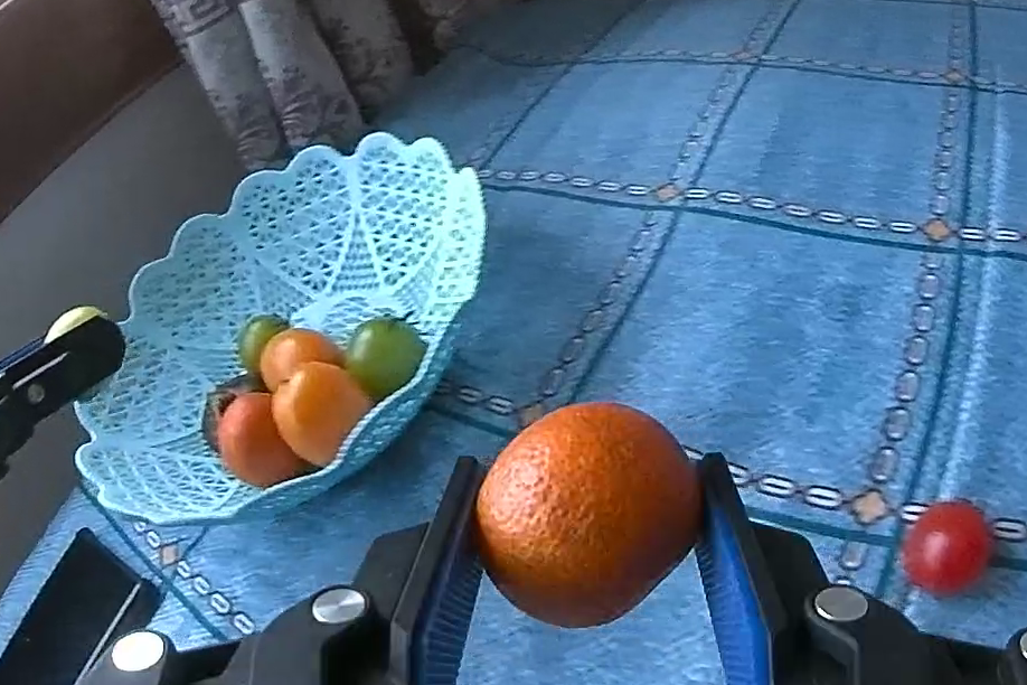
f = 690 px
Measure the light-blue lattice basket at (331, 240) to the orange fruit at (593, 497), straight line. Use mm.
About 291mm.

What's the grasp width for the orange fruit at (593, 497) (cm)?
roughly 3.6cm

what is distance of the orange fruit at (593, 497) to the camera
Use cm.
That's 9.7cm.

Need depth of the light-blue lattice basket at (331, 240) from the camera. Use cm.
Looks like 34.6cm.

